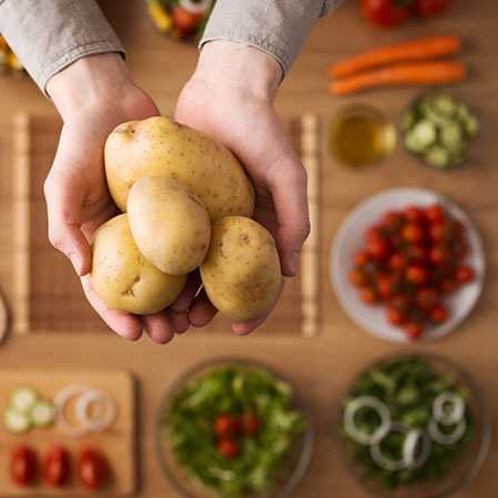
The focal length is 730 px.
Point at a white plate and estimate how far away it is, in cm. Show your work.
Pixel: (358, 241)
Edge pixels: (333, 239), (478, 294)
Apparent span = √((478 − 333)² + (294 − 239)²) = 155 px
Actual span ≈ 20.1 cm
Distance from the camera = focal length × actual span ÷ apparent span = 730 × 20.1 ÷ 155 = 94.7 cm
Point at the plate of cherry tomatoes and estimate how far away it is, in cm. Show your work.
Pixel: (407, 265)
Edge pixels: (341, 225), (474, 305)
Apparent span = √((474 − 341)² + (305 − 225)²) = 155 px
Actual span ≈ 20.0 cm
Distance from the camera = focal length × actual span ÷ apparent span = 730 × 20.0 ÷ 155 = 94.2 cm
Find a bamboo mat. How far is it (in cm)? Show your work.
Pixel: (66, 289)
Edge pixels: (18, 249), (321, 260)
Apparent span = √((321 − 18)² + (260 − 249)²) = 303 px
Actual span ≈ 40.1 cm
Distance from the camera = focal length × actual span ÷ apparent span = 730 × 40.1 ÷ 303 = 96.6 cm
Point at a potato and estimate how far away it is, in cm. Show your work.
Pixel: (177, 164)
Edge pixels: (106, 142), (253, 190)
Apparent span = √((253 − 106)² + (190 − 142)²) = 155 px
Actual span ≈ 12.4 cm
Distance from the camera = focal length × actual span ÷ apparent span = 730 × 12.4 ÷ 155 = 58.4 cm
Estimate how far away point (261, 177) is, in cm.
63.8
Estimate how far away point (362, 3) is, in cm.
95.6
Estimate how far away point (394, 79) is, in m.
0.947
